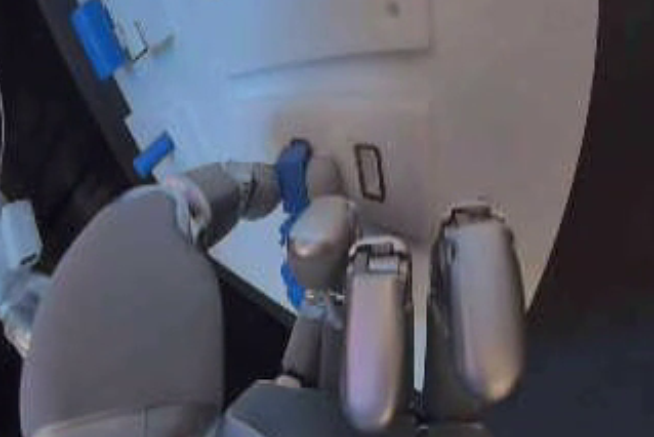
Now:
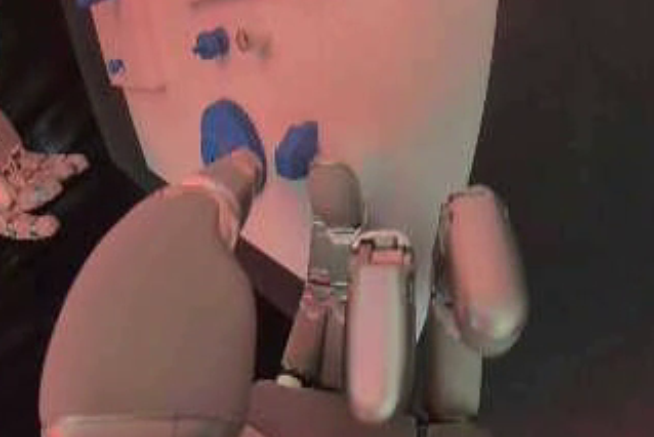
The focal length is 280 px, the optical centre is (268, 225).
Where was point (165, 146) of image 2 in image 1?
[232, 263]
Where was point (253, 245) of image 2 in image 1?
hidden
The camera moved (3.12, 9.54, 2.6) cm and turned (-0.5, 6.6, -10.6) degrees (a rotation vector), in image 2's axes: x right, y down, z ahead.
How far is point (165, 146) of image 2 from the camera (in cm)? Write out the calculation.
In image 1: (232, 263)
Lens distortion: too large to triangulate
Depth ≈ 30.9 cm
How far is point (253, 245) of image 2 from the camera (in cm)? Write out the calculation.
In image 1: hidden, so can't triangulate
Depth ≈ 25.6 cm
